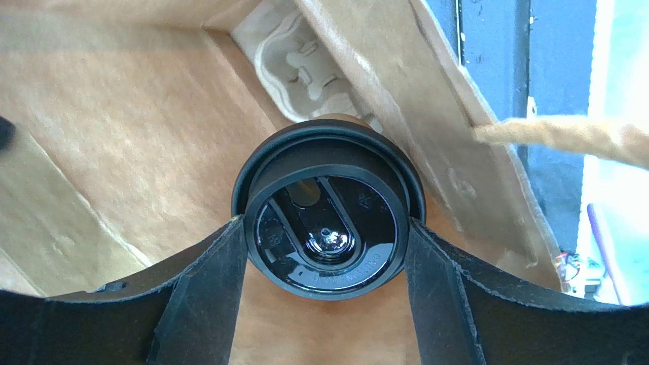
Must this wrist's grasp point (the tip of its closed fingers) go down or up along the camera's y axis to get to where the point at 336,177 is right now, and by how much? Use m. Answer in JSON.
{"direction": "up", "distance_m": 0.022}

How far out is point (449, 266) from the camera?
93 mm

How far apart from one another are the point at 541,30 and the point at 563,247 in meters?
0.246

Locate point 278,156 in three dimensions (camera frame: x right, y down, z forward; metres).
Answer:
(-0.021, -0.012, 0.134)

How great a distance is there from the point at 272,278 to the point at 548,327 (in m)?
0.114

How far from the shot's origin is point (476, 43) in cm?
33.0

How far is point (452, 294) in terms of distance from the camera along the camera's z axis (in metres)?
0.090

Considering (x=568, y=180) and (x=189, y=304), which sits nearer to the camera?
(x=189, y=304)

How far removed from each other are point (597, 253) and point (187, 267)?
0.462m

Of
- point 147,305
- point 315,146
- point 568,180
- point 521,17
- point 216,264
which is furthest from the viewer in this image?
point 568,180

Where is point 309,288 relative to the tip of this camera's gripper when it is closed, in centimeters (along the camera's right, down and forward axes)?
(-0.8, 2.8, 0.2)

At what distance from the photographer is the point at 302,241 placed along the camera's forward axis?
0.466 ft

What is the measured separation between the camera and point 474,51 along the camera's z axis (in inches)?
13.09

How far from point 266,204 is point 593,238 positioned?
0.415 metres

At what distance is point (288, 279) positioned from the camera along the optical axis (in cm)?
15.0

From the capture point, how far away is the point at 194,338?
0.285ft

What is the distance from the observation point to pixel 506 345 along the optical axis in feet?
0.207

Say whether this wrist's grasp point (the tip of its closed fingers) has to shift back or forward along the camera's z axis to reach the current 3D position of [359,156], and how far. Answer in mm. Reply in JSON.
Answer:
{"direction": "back", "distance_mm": 21}

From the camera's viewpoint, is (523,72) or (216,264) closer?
(216,264)

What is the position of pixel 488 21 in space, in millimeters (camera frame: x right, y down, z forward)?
(156, -162, 320)

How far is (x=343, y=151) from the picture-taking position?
12.8 centimetres

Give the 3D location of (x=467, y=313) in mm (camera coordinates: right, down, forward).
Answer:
(34, 32, 81)

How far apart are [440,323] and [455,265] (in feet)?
0.071

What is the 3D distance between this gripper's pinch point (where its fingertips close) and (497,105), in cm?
28.5

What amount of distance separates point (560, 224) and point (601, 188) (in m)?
0.056

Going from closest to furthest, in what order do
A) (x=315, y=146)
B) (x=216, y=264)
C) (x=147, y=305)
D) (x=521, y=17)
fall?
(x=147, y=305) < (x=216, y=264) < (x=315, y=146) < (x=521, y=17)

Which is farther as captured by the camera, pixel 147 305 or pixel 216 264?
pixel 216 264
